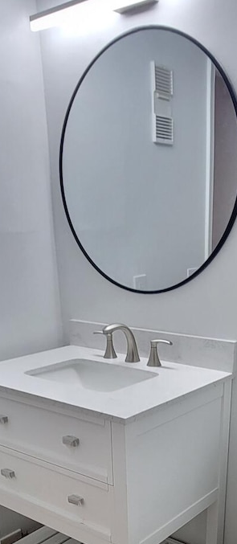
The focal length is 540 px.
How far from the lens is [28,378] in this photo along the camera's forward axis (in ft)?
5.28

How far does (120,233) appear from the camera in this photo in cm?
193

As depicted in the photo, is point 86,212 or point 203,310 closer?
point 203,310

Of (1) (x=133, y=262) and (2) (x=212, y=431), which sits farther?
(1) (x=133, y=262)

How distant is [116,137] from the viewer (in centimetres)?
193

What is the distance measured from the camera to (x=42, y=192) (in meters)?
2.13

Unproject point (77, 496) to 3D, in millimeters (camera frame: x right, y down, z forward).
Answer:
(-114, 612, 1376)

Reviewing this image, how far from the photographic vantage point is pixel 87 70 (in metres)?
1.99

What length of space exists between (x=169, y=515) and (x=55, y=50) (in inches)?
64.1

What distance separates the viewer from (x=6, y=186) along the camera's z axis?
6.55 feet

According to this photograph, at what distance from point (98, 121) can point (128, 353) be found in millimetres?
797

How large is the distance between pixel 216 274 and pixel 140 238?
314 mm

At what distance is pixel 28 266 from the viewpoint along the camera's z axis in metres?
2.07

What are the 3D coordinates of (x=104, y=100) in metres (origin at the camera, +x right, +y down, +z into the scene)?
(-0.04, -0.55, 1.96)

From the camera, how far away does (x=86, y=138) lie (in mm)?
2031

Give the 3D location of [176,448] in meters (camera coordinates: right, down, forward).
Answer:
(0.16, 0.49, 1.44)

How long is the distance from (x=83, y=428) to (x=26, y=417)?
0.75ft

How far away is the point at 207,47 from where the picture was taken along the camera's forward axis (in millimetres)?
1697

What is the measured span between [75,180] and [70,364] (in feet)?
2.20

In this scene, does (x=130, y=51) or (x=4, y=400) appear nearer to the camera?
(x=4, y=400)

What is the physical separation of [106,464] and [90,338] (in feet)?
2.64
